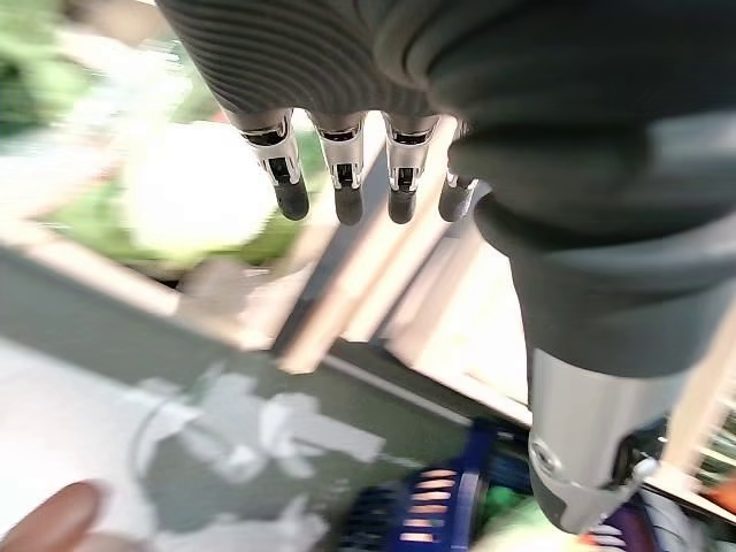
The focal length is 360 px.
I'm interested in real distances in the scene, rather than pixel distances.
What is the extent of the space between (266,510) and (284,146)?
2.139 ft

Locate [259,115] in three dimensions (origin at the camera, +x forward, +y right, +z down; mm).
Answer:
(97, -31, -48)

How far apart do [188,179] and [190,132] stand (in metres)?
0.038

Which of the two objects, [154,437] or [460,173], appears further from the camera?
[154,437]

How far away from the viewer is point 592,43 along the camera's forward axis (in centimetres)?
3.9

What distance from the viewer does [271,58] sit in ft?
0.228

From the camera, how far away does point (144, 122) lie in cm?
19.4

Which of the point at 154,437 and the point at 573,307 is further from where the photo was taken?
the point at 154,437

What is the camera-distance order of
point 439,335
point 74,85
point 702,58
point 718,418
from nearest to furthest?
point 702,58 → point 74,85 → point 439,335 → point 718,418

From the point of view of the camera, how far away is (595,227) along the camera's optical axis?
0.161ft

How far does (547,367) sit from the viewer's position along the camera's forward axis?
0.230ft

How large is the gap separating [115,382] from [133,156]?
19.68 inches

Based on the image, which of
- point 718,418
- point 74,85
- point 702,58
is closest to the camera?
point 702,58

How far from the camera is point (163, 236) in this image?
170 millimetres

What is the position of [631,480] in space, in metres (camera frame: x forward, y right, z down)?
(0.076, 0.054, 0.038)

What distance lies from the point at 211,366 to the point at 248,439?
143 millimetres

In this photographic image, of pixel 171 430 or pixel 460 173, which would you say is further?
pixel 171 430

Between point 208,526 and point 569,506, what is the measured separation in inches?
24.94

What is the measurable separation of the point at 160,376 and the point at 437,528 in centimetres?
47.2

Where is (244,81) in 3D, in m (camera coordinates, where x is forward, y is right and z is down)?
(0.079, -0.028, -0.047)

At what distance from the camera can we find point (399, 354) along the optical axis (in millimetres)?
314

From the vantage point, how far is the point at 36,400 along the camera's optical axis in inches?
19.57

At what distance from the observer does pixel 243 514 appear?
58.8 centimetres
